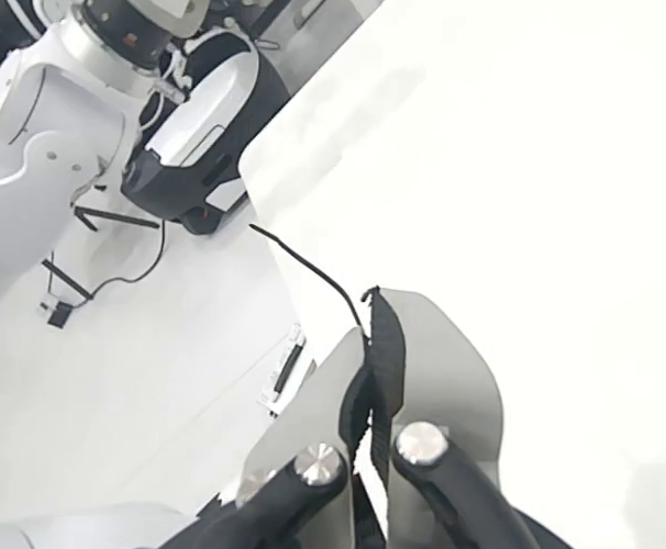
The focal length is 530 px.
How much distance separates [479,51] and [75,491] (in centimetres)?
221.1

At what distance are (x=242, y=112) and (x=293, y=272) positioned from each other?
1.49m

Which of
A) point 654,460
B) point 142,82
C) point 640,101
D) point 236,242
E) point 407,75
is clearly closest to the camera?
point 654,460

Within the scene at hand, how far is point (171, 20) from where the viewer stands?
1.376ft

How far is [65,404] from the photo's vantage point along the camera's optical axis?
7.771ft

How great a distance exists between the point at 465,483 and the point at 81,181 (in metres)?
0.47

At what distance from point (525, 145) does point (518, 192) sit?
0.04m

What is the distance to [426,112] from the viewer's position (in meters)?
0.47

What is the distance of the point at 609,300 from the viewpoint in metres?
0.29

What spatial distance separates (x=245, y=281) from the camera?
5.975 ft

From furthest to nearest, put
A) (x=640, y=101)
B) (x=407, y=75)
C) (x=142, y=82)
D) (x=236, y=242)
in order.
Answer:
1. (x=236, y=242)
2. (x=407, y=75)
3. (x=142, y=82)
4. (x=640, y=101)

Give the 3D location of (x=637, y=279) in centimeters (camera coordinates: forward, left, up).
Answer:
(28.4, -18.7, -0.4)

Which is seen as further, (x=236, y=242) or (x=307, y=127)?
(x=236, y=242)

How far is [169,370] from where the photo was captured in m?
1.93

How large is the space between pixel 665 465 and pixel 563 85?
288mm

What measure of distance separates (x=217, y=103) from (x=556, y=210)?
1.64 m

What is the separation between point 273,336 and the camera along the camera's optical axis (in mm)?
1597

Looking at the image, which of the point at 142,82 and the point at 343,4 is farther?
the point at 343,4

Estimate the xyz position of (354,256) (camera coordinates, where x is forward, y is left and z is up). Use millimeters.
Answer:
(451, -25, 14)

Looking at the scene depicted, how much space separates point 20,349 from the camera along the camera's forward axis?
2985mm

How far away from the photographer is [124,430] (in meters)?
1.95

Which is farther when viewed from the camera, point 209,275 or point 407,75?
point 209,275

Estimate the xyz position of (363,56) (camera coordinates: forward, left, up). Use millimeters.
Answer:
(584, -41, 239)
